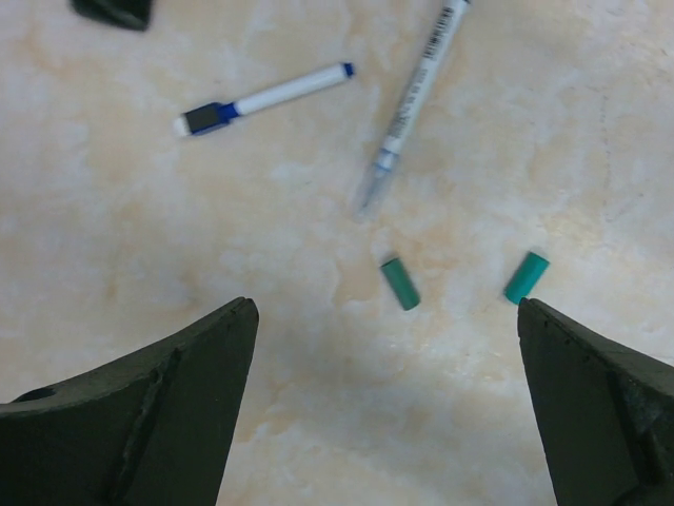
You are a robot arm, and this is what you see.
depth check: pixel 257,464 beyond pixel 301,67?
Yep.
Work out how far pixel 129,187 is from the camera's viewpoint. A rough figure will do.
Around 31 cm.
Camera-to-pixel 580,128 range? A rough figure will do.
Around 24 cm.
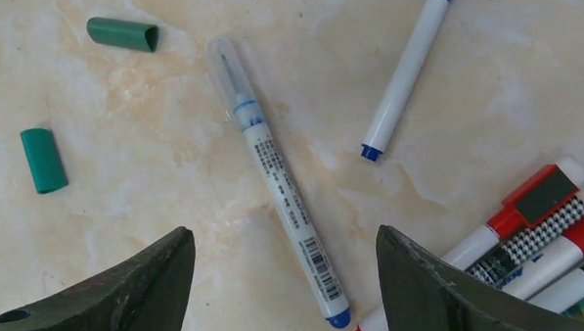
depth check: pixel 155,88 beyond pixel 103,277?
Yep.
Work out how far pixel 208,260 is from the camera's viewpoint. A rough figure will do.
Around 19 cm.
Camera-to-pixel 530,79 range? A rough figure will do.
Around 17 cm.
